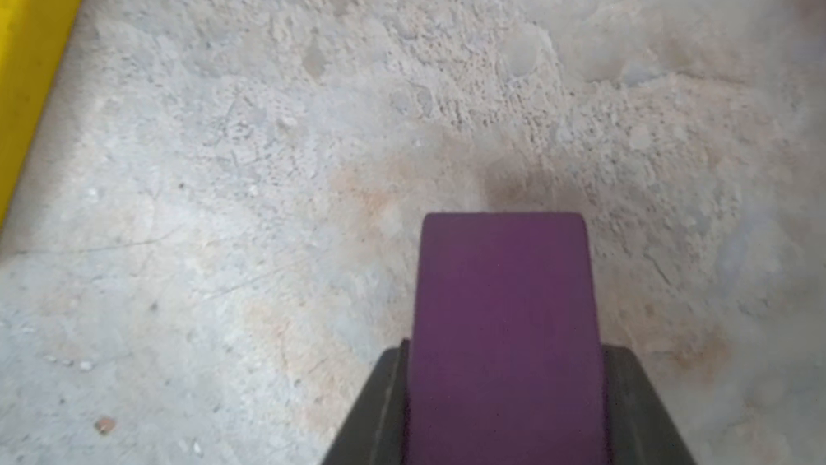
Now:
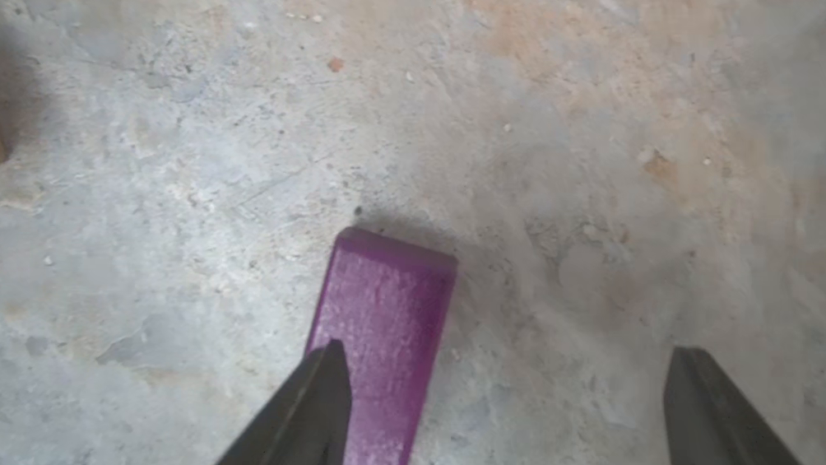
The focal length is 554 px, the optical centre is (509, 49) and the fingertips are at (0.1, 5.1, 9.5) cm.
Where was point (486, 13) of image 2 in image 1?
[303, 378]
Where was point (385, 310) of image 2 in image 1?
out of view
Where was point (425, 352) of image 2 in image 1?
out of view
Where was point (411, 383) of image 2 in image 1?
out of view
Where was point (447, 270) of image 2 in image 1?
out of view
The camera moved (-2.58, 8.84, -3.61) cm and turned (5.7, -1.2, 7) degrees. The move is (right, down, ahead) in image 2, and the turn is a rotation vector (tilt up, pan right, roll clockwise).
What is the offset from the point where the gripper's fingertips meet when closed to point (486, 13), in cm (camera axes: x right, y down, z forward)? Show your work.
Match in image 1: (303, 378)
Lens distortion: small
Without the rotation = (303, 378) rotated by (-5.7, 1.2, -7) degrees = (350, 479)
Shift in y = 479 - 13 = 466 px
Pixels from centre = 479 - 49 = 430 px
Depth = (focal length * move down - pixels from centre * move ahead) / shift = (554 * 8.84 - 430 * (-3.61)) / 466 = (4897.36 - (-1552.3)) / 466 = 6449.66 / 466 = 13.8 cm
Right of the camera = (x - centre x) * depth / focal length = (486 - 509) * 13.8 / 554 = -0.6 cm
Down from the camera = (y - centre y) * depth / focal length = (13 - 49) * 13.8 / 554 = -0.9 cm
Offset = (right, down, depth) - fingertips = (-0.6, -0.9, 13.8) - (0.1, 5.1, 9.5) = (-0.7, -6.0, 4.3) cm
Between the fingers? no
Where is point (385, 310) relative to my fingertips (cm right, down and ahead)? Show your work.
Match in image 1: out of view, so can't triangulate
Depth ~ 12.3 cm
Right of the camera ~ -2.7 cm
Down from the camera ~ 5.4 cm
Offset = (right, down, depth) - fingertips = (-2.7, 5.4, 12.3) - (0.1, 5.1, 9.5) = (-2.8, 0.3, 2.8) cm
Between the fingers? no
